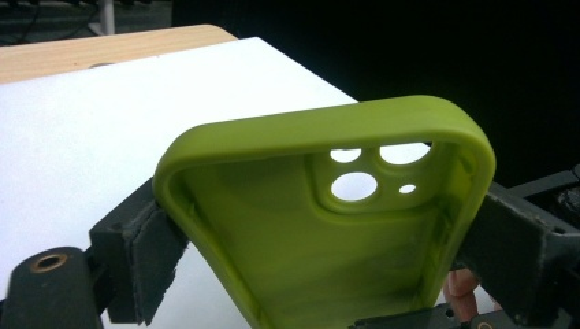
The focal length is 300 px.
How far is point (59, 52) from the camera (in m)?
0.346
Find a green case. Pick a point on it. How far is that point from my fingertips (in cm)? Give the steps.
Where the fingertips would meet: at (315, 184), depth ≈ 11.4 cm
Green case: at (324, 261), depth ≈ 9.8 cm
Ahead = object depth − fingertip depth = 9.8 − 11.4 = -1.6 cm
Right of the fingertips ≈ 0.2 cm
Down from the fingertips ≈ 2.4 cm
Total distance = √(ahead² + right² + down²) = √((-1.6)² + 0.2² + 2.4²) = 2.9 cm
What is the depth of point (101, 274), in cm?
6.2
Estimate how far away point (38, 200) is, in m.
0.199
